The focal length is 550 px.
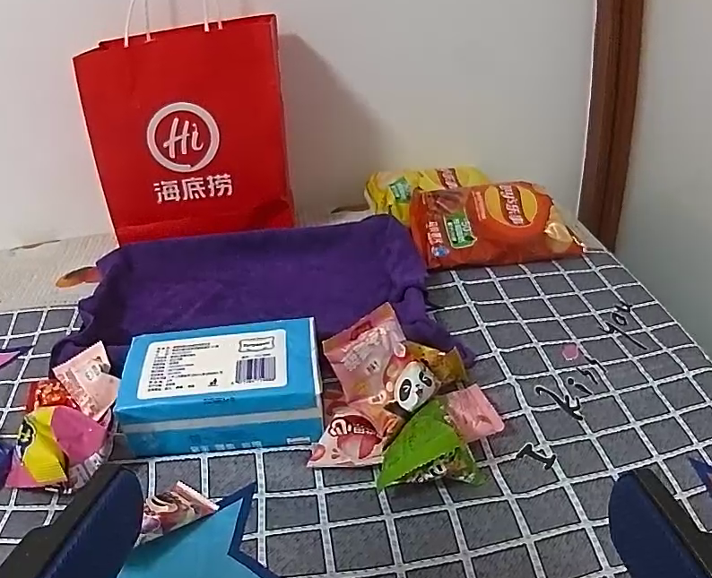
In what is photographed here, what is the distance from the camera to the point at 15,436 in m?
0.413

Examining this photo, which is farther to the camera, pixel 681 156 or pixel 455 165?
pixel 455 165

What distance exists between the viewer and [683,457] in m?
0.358

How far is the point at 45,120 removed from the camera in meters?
0.649

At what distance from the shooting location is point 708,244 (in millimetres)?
594

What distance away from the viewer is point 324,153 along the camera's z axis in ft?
2.452

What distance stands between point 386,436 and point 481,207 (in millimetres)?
334

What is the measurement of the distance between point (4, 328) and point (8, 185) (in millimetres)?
260

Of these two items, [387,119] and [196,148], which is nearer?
[196,148]

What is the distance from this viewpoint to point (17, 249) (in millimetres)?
720

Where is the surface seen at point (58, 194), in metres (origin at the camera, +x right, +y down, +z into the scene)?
(-0.429, -0.139, 0.708)

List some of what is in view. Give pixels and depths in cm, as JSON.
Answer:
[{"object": "purple cloth", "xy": [256, 275], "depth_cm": 60.9}, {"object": "red paper bag", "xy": [190, 128], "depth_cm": 58.0}, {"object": "blue box", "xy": [221, 383], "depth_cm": 38.7}, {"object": "green packet", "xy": [423, 447], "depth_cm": 33.4}, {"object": "pink wrapper", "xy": [174, 498], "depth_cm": 35.1}]

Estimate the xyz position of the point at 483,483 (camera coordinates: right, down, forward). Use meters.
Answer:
(0.090, 0.138, 0.368)

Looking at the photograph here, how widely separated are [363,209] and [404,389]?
414 millimetres

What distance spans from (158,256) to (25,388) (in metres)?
0.223

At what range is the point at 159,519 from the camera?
0.323m

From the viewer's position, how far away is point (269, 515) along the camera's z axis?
35.3 centimetres

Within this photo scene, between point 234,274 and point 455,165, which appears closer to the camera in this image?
point 234,274
